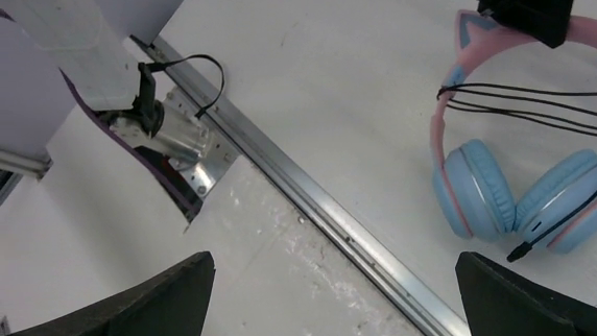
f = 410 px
Q: How far past the fingertips, in the pointing direction, is the headphones, in inches?
A: 4.3 inches
Q: What lateral offset do the fingertips have to make up to be aligned with the headphones, in inches?
A: 6.9 inches to the right
Q: Looking at this frame, how far are the fingertips from the cat ear at column 474, row 25, in inches?
A: 12.2 inches
